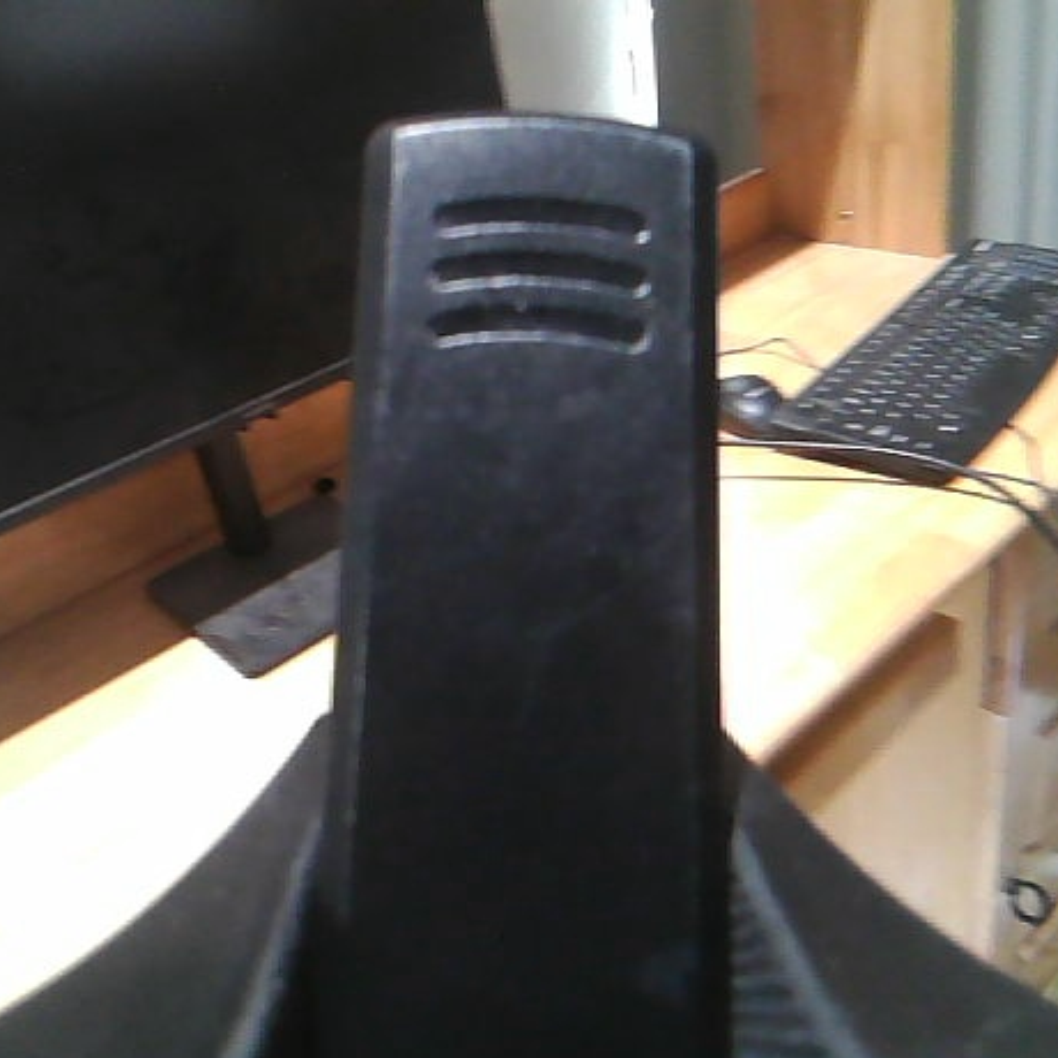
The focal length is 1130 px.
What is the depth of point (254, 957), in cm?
7.1
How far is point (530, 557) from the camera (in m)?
0.09
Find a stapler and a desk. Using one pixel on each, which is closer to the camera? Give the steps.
Stapler: pixel (530, 578), depth ≈ 8.7 cm
Desk: pixel (83, 806), depth ≈ 67.2 cm
Comparison: 8.7 < 67.2
Closer to the camera: stapler
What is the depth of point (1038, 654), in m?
0.93
